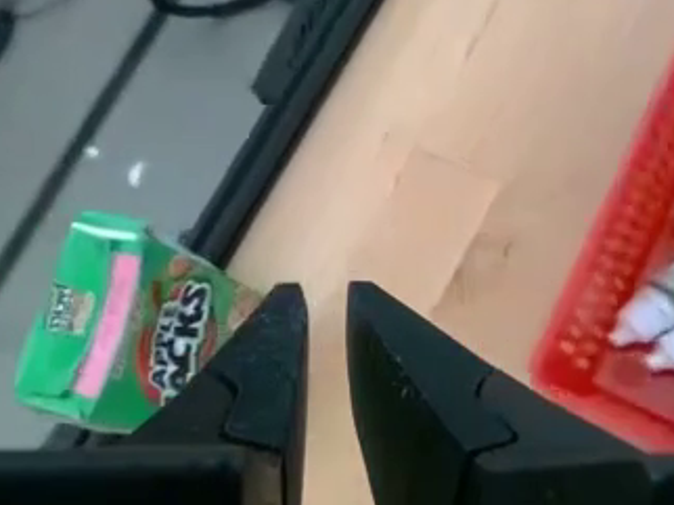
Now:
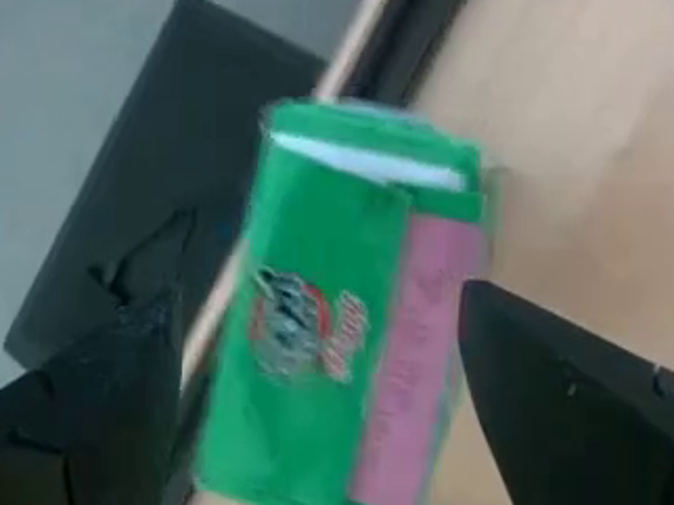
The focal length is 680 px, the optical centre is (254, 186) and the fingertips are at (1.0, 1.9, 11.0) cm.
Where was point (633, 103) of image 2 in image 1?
[342, 259]
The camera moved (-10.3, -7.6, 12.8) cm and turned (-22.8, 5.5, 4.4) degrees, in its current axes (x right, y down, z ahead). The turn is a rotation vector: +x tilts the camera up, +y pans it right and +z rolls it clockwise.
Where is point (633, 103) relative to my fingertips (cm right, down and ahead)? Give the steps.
In image 1: (342, 259)
Lens distortion: small
Without the rotation = (342, 259) rotated by (22.8, -5.5, -4.4) degrees = (272, -22)
Disparity in x = 272 - 633 = -361 px
Pixels from centre = 272 - 254 = 18 px
Depth = (focal length * move right - pixels from centre * move ahead) / disparity = (680 * (-10.3) - 18 * 12.8) / (-361) = (-7004 - 230.4) / (-361) = -7234.4 / (-361) = 20.0 cm
Right of the camera = (x - centre x) * depth / focal length = (633 - 254) * 20.0 / 680 = 11.1 cm
Down from the camera = (y - centre y) * depth / focal length = (103 - 186) * 20.0 / 680 = -2.4 cm
From the fingertips = (right, down, depth) - fingertips = (11.1, -2.4, 20.0) - (1.0, 1.9, 11.0) = (10.1, -4.3, 9.0) cm
If I closed now, would that point be between the fingertips? no
